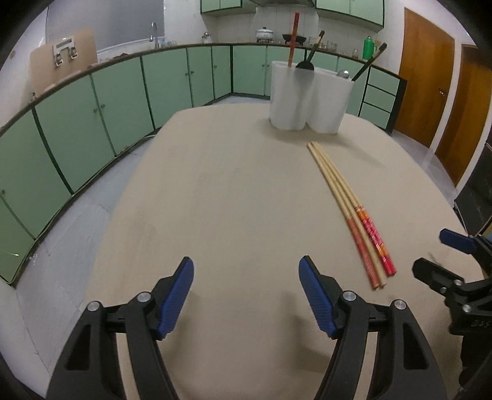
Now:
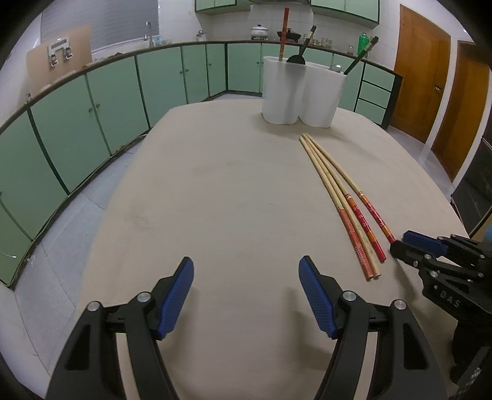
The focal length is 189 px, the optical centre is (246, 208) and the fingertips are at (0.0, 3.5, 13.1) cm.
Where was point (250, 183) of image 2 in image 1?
[258, 191]
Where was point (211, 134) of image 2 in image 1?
[218, 139]
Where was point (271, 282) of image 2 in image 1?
[272, 288]
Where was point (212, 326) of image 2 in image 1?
[212, 330]
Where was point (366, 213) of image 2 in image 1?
[374, 223]
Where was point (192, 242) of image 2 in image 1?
[195, 247]
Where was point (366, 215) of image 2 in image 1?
[374, 225]
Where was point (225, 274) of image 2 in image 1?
[226, 279]
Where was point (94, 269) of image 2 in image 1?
[98, 273]
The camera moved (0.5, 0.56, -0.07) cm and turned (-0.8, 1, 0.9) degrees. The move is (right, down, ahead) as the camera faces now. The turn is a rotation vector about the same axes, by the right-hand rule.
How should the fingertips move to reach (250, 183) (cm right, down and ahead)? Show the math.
In image 1: (258, 191)
Lens distortion: small
With the camera's turn undone = (258, 191) rotated by (0.8, -1, -0.9) degrees = (254, 188)
Disparity in y = 188 − 183 = 5 px, too small to triangulate
Depth by eye ≈ 20.6 cm
Right of the camera = (x − centre x) × depth ÷ focal length = (250 − 246) × 20.6 ÷ 189 = 0.4 cm
Down from the camera = (y − centre y) × depth ÷ focal length = (183 − 208) × 20.6 ÷ 189 = -2.7 cm
Offset = (right, down, depth) − fingertips = (0.4, -2.7, 20.6) − (0.0, 3.5, 13.1) = (0.4, -6.2, 7.5) cm
Is that point where the fingertips would close? no
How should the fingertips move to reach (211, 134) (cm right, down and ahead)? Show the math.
In image 1: (218, 139)
Lens distortion: small
With the camera's turn undone = (218, 139) rotated by (0.8, -1, -0.9) degrees = (213, 136)
Disparity in x = 213 − 211 = 2 px, too small to triangulate
Depth by eye ≈ 28.4 cm
Right of the camera ≈ -5.6 cm
Down from the camera ≈ -11.9 cm
Offset = (right, down, depth) − fingertips = (-5.6, -11.9, 28.4) − (0.0, 3.5, 13.1) = (-5.6, -15.4, 15.3) cm
Is that point where the fingertips would close? no
